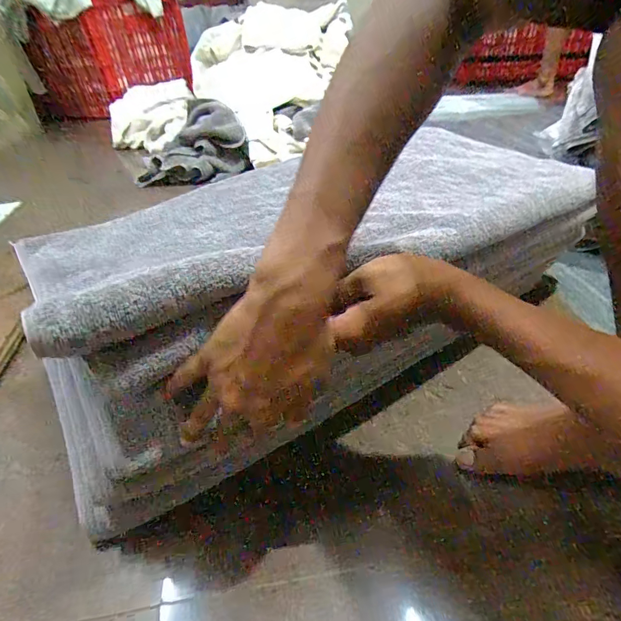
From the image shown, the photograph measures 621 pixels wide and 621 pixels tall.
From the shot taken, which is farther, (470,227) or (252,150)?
(252,150)

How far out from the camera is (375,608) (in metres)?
0.357

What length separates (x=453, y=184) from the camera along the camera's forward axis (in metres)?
0.540

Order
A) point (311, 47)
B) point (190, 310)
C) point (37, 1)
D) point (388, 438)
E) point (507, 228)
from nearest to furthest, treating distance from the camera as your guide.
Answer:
point (190, 310) < point (507, 228) < point (388, 438) < point (311, 47) < point (37, 1)

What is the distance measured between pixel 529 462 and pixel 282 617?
277mm

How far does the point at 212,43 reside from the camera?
1.406m

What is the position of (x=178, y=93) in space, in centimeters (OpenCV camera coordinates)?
(-60.5, -99.6, 190.6)

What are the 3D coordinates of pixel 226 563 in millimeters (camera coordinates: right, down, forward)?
(-79, 238, 391)

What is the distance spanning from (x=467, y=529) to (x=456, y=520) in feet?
0.042

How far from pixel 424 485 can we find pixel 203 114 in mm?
1183

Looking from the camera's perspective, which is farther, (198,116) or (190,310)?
(198,116)

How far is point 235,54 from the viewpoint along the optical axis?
136.4 cm

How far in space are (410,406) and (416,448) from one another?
5.5 cm

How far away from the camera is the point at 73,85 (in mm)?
1994

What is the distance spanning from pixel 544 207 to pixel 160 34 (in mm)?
2354

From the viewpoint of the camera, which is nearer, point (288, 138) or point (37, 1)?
point (288, 138)

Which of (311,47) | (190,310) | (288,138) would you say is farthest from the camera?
(311,47)

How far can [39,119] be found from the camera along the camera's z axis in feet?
6.744

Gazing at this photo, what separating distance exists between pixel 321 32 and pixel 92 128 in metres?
1.426

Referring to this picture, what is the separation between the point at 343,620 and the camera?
1.155ft

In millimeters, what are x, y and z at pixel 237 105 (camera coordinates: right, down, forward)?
(-222, -625, 1267)

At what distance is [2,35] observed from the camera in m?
1.947

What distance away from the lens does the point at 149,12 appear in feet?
6.710
